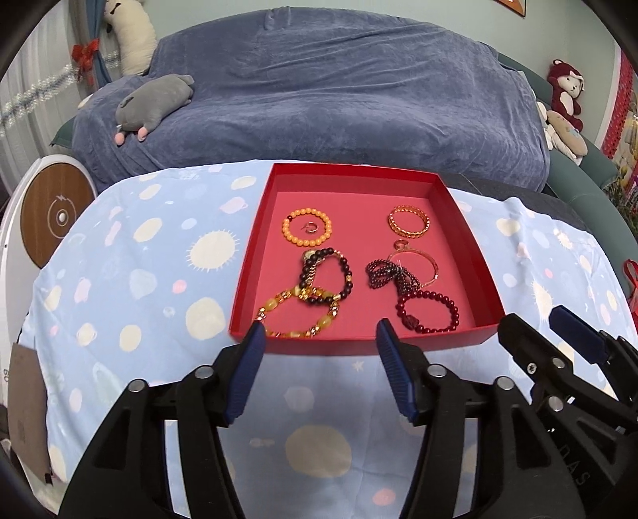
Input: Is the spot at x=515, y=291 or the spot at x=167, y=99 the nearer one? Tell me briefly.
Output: It looks like the spot at x=515, y=291 is nearer.
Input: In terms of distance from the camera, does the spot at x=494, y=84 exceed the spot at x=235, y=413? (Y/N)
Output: Y
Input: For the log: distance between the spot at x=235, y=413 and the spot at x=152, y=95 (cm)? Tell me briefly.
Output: About 117.2 centimeters, straight-line.
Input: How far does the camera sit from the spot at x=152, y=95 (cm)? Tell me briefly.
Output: I'd estimate 67.4 centimeters.
